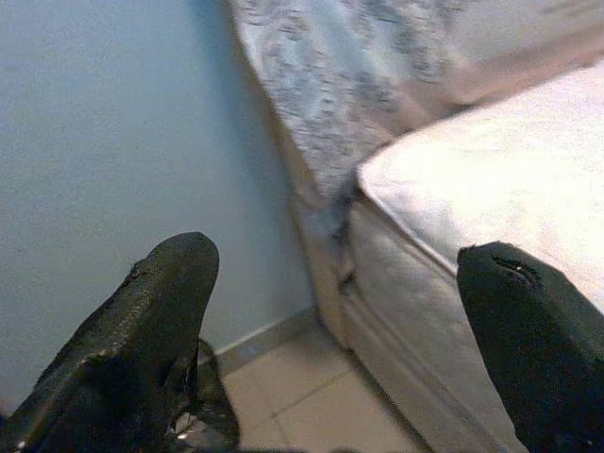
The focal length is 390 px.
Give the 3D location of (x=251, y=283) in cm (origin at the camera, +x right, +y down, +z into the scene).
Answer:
(-12.6, 13.0, 92.0)

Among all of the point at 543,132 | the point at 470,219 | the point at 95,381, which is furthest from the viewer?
the point at 543,132

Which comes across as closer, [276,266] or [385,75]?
[385,75]

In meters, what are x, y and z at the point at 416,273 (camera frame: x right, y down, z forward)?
(0.162, 0.064, 0.557)

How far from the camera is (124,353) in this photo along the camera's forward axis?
0.061m

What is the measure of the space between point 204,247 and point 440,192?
0.529m

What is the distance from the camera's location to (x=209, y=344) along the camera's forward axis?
936mm

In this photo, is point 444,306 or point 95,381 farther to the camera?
point 444,306

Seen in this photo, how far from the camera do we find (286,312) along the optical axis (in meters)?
1.005

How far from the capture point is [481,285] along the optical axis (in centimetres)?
8.9

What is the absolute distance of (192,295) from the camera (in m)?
0.084

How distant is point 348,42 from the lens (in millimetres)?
620

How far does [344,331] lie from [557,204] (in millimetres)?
591

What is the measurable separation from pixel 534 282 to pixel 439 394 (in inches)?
25.47

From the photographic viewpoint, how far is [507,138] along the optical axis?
633 mm

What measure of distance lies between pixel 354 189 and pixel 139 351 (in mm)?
633

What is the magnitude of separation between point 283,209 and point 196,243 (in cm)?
79.7

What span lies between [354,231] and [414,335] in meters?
0.211

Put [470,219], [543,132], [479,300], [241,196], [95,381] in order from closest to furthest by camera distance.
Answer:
[95,381], [479,300], [470,219], [543,132], [241,196]

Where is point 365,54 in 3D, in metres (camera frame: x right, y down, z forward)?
(0.102, -0.291, 0.639)

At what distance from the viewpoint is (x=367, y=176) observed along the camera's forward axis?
66.2 cm

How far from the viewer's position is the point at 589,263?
40.6 centimetres
